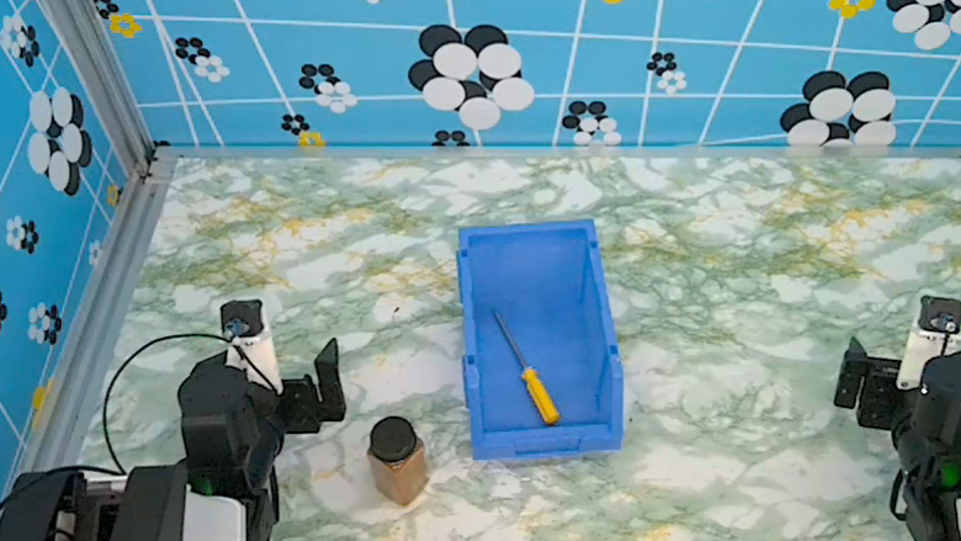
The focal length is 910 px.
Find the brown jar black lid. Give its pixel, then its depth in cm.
(398, 455), 84.7 cm
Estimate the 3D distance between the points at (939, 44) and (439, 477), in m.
0.805
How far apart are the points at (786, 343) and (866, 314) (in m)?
0.108
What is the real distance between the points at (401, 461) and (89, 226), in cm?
57.5
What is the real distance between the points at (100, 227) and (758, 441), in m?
0.867
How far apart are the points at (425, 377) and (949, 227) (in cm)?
68.3
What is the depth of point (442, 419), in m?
0.977
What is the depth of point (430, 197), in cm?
117.9
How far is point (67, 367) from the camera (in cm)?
107.7
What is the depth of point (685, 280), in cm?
109.4
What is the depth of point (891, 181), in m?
1.194
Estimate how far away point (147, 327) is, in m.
1.059
